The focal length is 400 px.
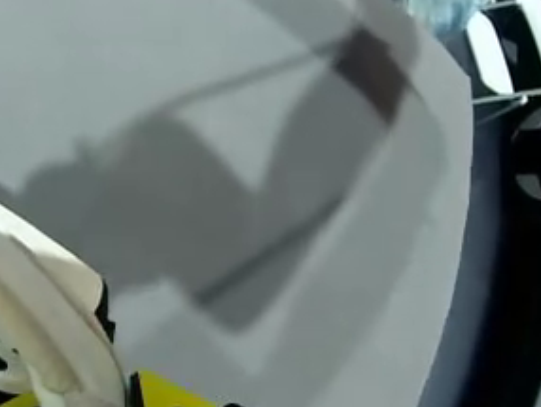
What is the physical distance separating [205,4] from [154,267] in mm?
256

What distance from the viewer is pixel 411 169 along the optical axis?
19.09 inches

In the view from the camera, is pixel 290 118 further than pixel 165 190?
Yes

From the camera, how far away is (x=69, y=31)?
0.949 feet

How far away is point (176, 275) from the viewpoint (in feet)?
1.037

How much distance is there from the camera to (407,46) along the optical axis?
0.523m

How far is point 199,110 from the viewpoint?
342 mm

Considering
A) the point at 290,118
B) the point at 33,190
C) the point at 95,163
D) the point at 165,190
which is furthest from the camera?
the point at 290,118

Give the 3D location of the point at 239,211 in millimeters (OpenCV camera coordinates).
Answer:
(-27, 7, 351)

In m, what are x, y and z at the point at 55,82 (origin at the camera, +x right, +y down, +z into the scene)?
(-0.166, -0.102, 0.280)

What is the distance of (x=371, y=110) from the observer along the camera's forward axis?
457mm

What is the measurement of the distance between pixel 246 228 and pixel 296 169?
79 mm

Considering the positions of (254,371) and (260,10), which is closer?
(254,371)

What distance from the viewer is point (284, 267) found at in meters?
0.371

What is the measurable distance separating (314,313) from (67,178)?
10.27 inches

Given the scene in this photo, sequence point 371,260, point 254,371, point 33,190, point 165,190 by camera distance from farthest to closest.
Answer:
1. point 371,260
2. point 254,371
3. point 165,190
4. point 33,190

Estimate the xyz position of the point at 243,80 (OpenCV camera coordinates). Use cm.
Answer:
(-2.1, -11.5, 36.9)

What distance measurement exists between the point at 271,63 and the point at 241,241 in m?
0.179

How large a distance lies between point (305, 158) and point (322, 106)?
6.4 cm

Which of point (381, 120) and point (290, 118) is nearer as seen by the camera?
point (290, 118)

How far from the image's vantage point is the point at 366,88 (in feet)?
1.503

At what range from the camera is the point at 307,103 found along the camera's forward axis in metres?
0.406

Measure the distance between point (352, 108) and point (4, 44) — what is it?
14.02 inches
